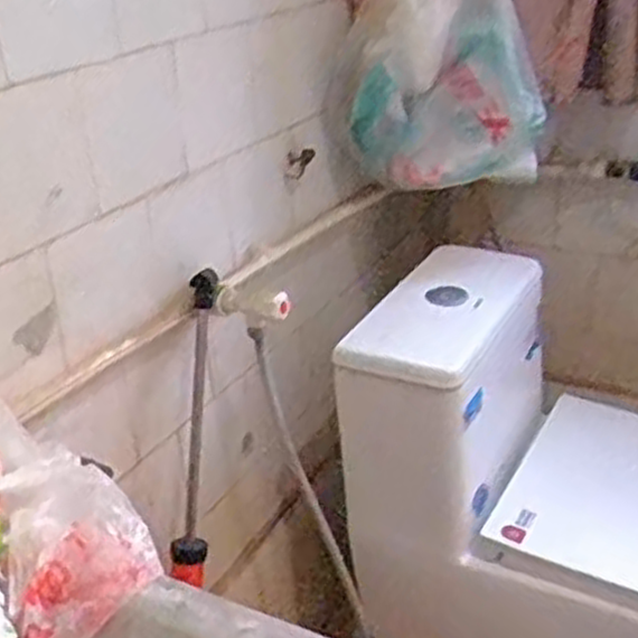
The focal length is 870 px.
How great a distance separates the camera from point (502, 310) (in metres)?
1.087

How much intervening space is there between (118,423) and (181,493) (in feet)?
0.448

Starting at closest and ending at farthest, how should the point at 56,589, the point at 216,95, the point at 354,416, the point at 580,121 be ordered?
1. the point at 56,589
2. the point at 216,95
3. the point at 354,416
4. the point at 580,121

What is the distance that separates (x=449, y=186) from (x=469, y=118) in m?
0.116

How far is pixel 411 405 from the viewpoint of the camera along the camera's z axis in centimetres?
99.5

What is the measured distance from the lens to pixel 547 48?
1.049m

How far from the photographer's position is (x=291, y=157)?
1.071 m

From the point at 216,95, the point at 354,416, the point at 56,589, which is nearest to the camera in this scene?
the point at 56,589

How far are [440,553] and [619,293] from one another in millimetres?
520

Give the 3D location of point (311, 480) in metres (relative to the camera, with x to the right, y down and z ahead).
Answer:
(-0.009, 0.191, 1.033)

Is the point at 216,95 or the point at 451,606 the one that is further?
the point at 451,606

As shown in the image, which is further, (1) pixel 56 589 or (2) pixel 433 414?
(2) pixel 433 414

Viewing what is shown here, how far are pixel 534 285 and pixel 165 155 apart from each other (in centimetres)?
51.5

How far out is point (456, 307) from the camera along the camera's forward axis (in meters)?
1.065

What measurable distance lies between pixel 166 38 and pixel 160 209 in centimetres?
17.0

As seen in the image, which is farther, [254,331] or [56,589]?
[254,331]

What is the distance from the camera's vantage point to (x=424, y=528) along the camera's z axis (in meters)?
1.061

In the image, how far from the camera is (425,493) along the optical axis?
1038 mm

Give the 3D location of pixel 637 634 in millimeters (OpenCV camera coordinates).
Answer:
(348, 344, 962)

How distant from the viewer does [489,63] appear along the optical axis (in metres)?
0.974

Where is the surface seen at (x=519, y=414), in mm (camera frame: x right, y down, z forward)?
(263, 125, 1142)

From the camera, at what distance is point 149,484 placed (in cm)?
99.0

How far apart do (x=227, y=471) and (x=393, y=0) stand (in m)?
0.605
